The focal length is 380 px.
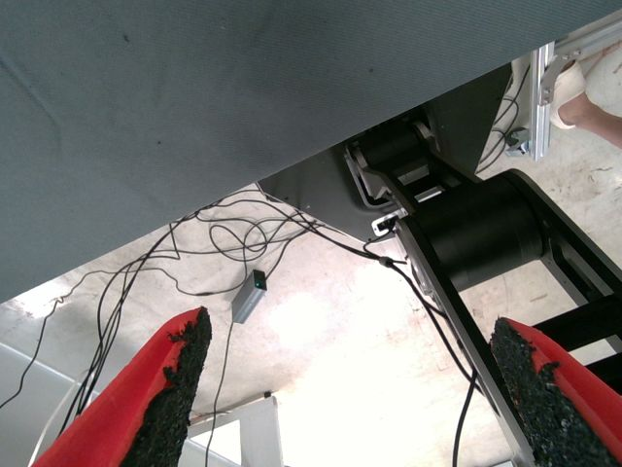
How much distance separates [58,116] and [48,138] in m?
0.013

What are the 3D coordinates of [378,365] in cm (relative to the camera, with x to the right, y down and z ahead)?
(32.1, 67.3, 198.4)

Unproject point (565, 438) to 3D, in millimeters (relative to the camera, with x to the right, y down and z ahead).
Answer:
(46, 37, 69)

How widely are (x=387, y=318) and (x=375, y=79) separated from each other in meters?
1.653

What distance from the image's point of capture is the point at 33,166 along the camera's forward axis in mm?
174

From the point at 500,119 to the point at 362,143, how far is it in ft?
2.165

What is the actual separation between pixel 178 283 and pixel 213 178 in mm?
1310

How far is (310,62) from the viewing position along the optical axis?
17.0 centimetres

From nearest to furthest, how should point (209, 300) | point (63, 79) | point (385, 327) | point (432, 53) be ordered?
point (63, 79), point (432, 53), point (209, 300), point (385, 327)

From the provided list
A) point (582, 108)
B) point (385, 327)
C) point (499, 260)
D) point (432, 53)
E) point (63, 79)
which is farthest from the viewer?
point (385, 327)

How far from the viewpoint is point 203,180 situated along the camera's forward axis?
0.195 metres

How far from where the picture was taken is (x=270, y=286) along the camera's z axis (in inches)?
58.48

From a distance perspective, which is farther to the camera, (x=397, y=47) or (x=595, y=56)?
(x=595, y=56)

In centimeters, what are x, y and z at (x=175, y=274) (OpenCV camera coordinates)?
(-51.7, 13.7, 137.3)

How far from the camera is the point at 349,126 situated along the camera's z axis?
0.192 meters

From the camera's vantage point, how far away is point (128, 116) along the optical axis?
168 mm

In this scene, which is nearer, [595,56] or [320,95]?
[320,95]

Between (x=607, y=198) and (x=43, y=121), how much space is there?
182.9cm

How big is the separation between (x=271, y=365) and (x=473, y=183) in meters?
1.523

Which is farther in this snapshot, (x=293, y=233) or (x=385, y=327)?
(x=385, y=327)

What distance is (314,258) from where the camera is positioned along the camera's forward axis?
4.719 feet

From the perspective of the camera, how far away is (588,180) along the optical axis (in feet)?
4.591

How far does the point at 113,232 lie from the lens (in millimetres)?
205
